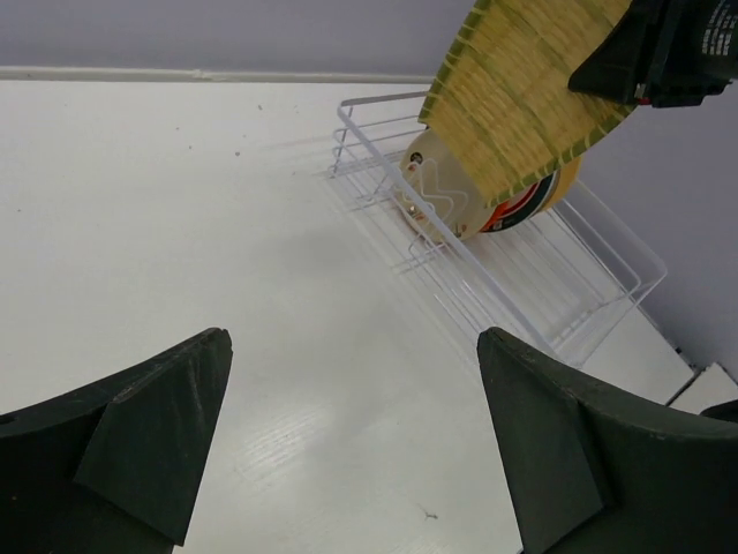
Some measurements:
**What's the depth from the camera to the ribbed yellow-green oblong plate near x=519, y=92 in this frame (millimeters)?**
~399 millimeters

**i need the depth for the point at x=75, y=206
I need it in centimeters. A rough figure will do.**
~45 centimeters

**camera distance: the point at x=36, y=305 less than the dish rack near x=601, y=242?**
yes

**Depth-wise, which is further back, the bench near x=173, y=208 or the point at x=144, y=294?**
the bench near x=173, y=208

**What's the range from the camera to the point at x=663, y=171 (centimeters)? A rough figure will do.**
~71 centimeters

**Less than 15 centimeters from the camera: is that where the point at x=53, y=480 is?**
yes

